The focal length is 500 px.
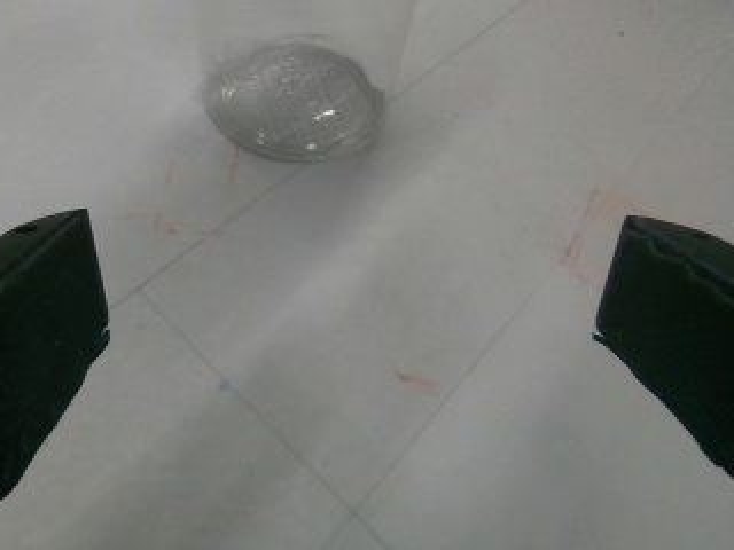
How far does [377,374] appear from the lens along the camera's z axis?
5.94 inches

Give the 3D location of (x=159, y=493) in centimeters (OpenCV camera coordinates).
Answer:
(-5.4, 5.7, 12.4)

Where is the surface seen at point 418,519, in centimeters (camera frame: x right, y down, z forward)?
(1.3, 6.5, 13.3)

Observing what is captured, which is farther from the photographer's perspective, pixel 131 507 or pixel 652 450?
pixel 652 450

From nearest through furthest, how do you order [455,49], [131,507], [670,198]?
[131,507]
[670,198]
[455,49]

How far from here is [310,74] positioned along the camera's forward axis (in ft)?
0.686

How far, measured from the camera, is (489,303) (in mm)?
170

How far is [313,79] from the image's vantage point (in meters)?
0.208

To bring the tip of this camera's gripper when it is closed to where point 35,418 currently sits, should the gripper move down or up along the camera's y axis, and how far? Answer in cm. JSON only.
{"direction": "down", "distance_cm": 2.5}

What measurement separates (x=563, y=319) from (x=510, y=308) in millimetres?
18

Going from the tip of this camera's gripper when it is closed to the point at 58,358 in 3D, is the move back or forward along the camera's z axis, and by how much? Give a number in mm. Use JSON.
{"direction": "back", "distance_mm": 37}

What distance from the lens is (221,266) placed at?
159 millimetres

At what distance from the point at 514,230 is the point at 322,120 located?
85 millimetres

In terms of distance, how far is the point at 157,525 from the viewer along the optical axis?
0.395 feet

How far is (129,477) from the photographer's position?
124 mm

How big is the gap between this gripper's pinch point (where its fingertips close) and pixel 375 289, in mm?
58

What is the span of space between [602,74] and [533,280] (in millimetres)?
125

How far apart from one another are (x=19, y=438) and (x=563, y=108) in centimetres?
22.9

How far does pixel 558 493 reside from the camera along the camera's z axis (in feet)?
0.470

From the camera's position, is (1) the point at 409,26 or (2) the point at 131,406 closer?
(2) the point at 131,406

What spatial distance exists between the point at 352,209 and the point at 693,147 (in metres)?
0.155

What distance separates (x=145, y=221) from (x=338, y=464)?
0.330 feet

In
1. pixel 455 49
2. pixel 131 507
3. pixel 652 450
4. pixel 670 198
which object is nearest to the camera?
pixel 131 507

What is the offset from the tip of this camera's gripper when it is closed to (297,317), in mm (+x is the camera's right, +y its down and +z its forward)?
(-17, 18, 48)

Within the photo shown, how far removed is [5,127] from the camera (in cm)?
17.1

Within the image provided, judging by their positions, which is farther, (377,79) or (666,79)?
(666,79)

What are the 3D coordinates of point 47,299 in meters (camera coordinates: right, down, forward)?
(-0.046, 0.003, 0.068)
